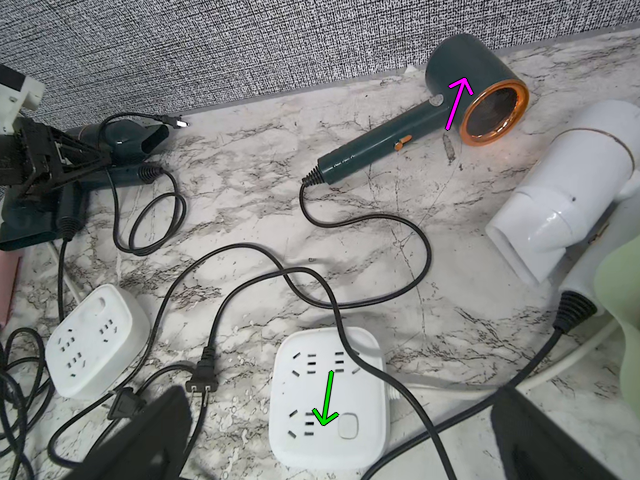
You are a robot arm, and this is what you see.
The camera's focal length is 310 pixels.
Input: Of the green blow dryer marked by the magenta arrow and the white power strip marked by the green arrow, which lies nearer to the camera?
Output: the white power strip
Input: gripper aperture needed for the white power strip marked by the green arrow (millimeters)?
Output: approx. 102 mm
